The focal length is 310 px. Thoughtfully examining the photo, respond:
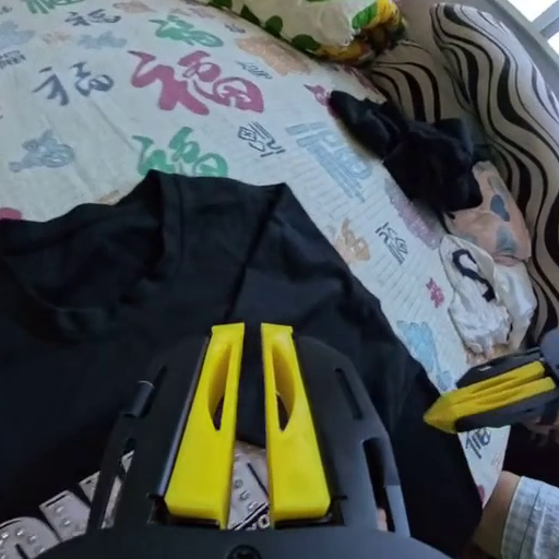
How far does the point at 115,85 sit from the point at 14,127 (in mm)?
164

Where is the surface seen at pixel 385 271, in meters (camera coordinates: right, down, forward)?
(0.165, -0.015, 0.464)

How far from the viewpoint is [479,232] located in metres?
0.626

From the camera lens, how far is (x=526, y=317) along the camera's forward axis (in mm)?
565

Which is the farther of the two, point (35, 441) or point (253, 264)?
point (253, 264)

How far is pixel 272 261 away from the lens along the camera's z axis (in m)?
0.334

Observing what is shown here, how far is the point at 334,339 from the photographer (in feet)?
1.100

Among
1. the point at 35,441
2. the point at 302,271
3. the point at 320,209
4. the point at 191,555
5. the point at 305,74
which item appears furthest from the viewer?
the point at 305,74

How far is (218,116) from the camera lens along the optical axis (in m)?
0.432

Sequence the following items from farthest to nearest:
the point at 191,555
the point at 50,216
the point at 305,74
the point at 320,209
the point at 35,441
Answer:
the point at 305,74
the point at 320,209
the point at 50,216
the point at 35,441
the point at 191,555

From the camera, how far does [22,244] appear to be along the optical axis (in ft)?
0.719

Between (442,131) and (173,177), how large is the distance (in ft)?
1.988

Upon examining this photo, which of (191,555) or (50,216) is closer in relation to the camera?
(191,555)

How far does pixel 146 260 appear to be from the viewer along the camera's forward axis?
0.270 m

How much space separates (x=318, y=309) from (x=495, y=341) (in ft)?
1.533

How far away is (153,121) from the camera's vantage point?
0.370 m

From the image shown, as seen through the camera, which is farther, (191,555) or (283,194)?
(283,194)

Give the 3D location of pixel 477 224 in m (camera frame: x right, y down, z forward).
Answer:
(0.455, -0.137, 0.630)

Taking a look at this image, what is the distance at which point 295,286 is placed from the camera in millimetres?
334

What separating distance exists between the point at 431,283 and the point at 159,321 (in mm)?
469

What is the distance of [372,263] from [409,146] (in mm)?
354

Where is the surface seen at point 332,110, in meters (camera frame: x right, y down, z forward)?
(0.122, -0.377, 0.635)

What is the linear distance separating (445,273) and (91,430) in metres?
0.632
